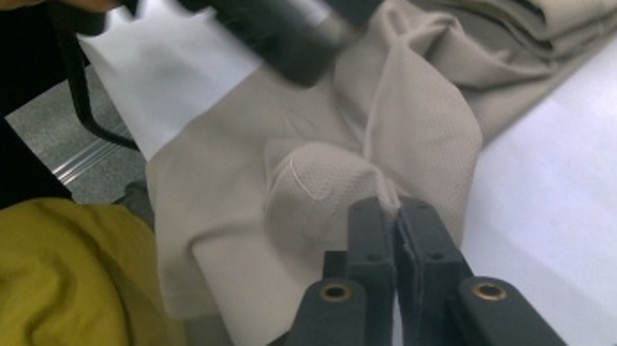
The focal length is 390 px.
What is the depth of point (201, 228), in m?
0.143
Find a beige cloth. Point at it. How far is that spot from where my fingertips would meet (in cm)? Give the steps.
Where the fingertips would meet: at (383, 228), depth ≈ 11.2 cm
Beige cloth: at (275, 208), depth ≈ 12.7 cm
Ahead = object depth - fingertip depth = 12.7 - 11.2 = 1.5 cm
Right of the fingertips ≈ -3.4 cm
Down from the fingertips ≈ -0.5 cm
Total distance = √(ahead² + right² + down²) = √(1.5² + (-3.4)² + (-0.5)²) = 3.7 cm
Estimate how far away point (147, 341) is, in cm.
23.9
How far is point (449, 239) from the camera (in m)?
0.083
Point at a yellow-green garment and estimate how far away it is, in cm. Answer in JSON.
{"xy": [79, 345], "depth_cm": 21.7}
